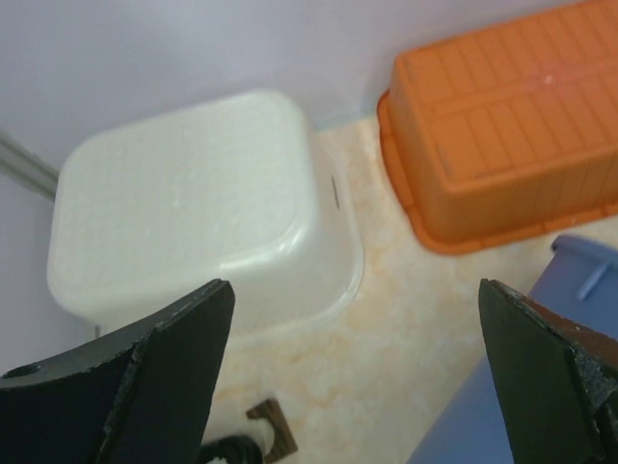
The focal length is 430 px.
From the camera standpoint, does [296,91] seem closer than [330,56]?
No

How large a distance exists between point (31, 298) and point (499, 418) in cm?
55.1

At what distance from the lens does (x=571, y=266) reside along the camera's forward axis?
26.8cm

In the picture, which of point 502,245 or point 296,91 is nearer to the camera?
point 502,245

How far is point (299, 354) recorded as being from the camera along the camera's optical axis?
51.6 cm

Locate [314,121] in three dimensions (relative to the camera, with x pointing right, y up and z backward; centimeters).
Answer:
(0.9, 16.5, -65.2)

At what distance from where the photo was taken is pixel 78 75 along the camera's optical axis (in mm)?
530

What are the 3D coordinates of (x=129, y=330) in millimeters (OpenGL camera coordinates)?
(-39, -22, -99)

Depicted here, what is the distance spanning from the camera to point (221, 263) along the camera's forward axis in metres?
0.423

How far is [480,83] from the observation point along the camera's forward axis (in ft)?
1.598

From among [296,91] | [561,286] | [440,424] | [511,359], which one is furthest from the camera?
[296,91]

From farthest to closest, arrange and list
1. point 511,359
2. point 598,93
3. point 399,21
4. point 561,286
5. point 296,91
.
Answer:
point 296,91 > point 399,21 > point 598,93 > point 561,286 > point 511,359

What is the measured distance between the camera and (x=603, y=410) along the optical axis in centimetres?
6.9

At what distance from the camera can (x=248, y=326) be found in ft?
1.698

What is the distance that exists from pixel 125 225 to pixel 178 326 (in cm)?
39.5

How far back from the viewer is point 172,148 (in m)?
0.497

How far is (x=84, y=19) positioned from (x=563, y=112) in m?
0.520

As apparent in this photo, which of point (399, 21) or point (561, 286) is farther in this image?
point (399, 21)

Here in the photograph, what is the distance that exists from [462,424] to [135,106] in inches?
20.92

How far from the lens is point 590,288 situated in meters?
0.244

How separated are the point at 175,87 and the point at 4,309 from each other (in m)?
0.327

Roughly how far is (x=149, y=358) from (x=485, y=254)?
48.1cm

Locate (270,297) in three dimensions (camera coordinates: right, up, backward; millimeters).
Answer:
(-39, -69, -467)
